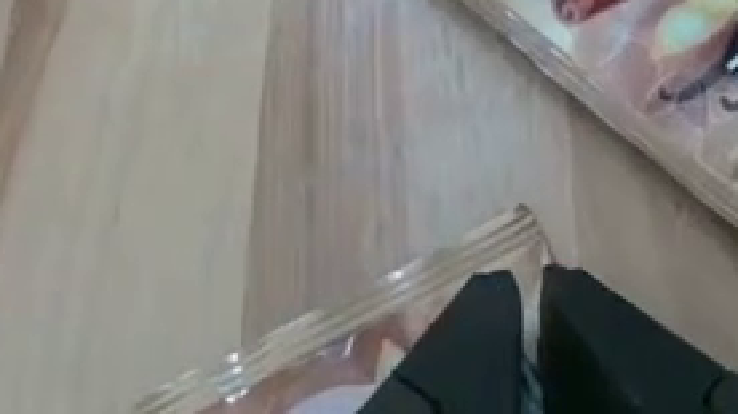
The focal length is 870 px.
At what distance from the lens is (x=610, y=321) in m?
0.09

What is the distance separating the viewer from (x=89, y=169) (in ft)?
0.44

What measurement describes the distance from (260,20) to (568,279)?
0.217 ft

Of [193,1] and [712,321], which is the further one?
[193,1]

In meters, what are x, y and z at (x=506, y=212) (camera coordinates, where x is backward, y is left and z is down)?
(-0.117, -0.019, 0.001)

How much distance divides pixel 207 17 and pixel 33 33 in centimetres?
3.1

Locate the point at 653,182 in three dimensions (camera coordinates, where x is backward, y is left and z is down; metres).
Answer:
(-0.112, -0.038, -0.003)

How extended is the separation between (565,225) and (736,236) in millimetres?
22

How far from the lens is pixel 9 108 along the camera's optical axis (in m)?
0.14

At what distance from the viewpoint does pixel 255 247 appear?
0.404ft

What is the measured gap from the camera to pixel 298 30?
0.441 ft

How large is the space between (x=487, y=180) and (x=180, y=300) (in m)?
0.04

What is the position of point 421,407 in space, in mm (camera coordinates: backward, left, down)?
(-70, -4, 16)

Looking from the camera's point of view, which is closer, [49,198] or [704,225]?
[704,225]

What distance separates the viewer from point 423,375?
0.08 m

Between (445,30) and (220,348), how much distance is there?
0.06 meters

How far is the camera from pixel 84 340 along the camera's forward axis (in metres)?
0.12

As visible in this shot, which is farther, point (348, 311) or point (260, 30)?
point (260, 30)

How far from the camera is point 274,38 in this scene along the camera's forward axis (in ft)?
0.44

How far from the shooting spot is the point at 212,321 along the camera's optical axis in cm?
12.0
